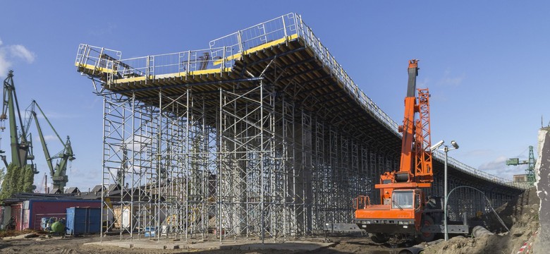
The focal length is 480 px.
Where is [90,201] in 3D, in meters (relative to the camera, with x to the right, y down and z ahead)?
(-16.60, 6.70, 43.22)

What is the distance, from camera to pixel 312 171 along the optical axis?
3206 cm

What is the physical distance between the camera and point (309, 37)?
23.0m

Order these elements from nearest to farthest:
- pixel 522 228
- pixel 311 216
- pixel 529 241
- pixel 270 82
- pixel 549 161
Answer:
1. pixel 549 161
2. pixel 529 241
3. pixel 522 228
4. pixel 270 82
5. pixel 311 216

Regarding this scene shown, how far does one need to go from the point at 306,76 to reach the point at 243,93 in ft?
12.1

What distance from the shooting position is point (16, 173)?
71.5 meters

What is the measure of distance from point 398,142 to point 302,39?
99.9 ft

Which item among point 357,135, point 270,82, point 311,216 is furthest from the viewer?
point 357,135

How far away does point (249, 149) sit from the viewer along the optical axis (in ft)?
89.9

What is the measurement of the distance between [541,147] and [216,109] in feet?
76.0

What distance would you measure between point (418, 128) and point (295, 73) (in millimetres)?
7741

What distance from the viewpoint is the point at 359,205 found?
2275 centimetres

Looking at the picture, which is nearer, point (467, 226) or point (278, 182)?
point (467, 226)

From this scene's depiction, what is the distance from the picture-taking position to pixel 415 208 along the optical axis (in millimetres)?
20703

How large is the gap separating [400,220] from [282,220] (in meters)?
8.59

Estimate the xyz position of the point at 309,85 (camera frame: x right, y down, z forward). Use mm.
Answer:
(1965, -2370, 27578)

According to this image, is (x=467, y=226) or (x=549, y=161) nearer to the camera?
(x=549, y=161)

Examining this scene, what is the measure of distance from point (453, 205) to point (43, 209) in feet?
189

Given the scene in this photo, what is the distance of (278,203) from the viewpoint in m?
24.0

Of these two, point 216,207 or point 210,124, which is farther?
point 210,124

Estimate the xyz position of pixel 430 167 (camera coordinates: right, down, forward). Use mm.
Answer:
(8214, 2142, 25359)

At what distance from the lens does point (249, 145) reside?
2959 cm

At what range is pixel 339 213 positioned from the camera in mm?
38969
